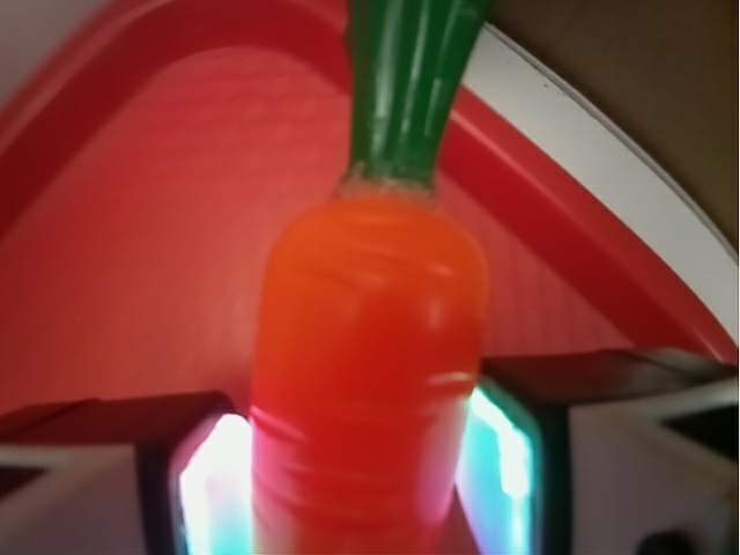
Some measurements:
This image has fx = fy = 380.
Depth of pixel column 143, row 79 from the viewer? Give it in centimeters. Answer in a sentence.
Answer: Pixel column 143, row 79 sits 12.6 cm from the camera.
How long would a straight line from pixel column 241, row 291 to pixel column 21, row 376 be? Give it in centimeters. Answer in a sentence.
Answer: The estimated distance from pixel column 21, row 376 to pixel column 241, row 291 is 7.8 cm.
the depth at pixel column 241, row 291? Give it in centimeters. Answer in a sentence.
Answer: Along the camera's viewing axis, pixel column 241, row 291 is 12.2 cm out.
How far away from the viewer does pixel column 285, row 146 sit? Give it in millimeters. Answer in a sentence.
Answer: Measured from the camera, pixel column 285, row 146 is 128 mm away.
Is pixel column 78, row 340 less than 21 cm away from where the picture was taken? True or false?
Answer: True.
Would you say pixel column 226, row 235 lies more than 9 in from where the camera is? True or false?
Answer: False.
